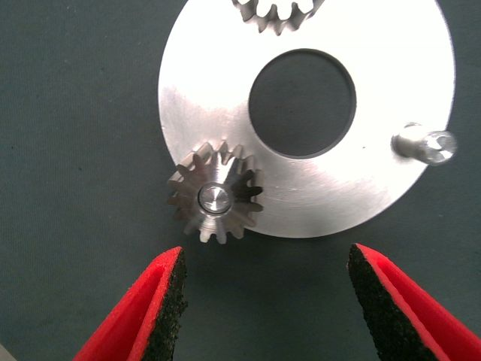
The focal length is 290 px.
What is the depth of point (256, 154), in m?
0.139
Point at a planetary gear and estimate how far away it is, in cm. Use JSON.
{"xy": [214, 183], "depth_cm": 11.7}
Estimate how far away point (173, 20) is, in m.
0.129
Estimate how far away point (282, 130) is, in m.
0.140
